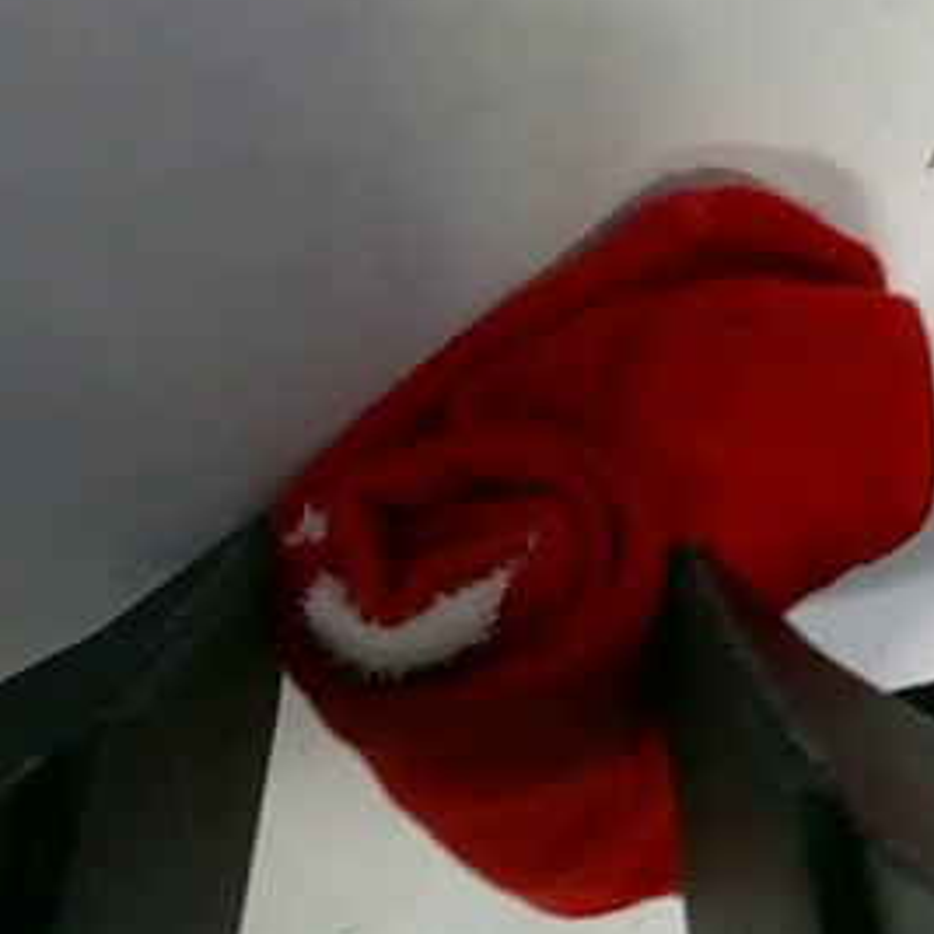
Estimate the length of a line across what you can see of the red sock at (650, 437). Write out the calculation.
Physical span ≈ 8.1 cm
Edge pixels: (404, 805), (803, 210)
Apparent span = √((803 − 404)² + (805 − 210)²) = 716 px
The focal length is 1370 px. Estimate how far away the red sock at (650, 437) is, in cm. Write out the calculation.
Distance from the camera = focal length × physical span / apparent span = 1370 × 8.1 / 716 = 15.5 cm
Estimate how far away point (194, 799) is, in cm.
10.9
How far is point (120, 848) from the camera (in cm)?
9.1
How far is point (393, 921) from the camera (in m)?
0.222
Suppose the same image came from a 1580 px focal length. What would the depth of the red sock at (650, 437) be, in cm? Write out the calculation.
Distance from the camera = focal length × physical span / apparent span = 1580 × 8.1 / 716 = 17.9 cm
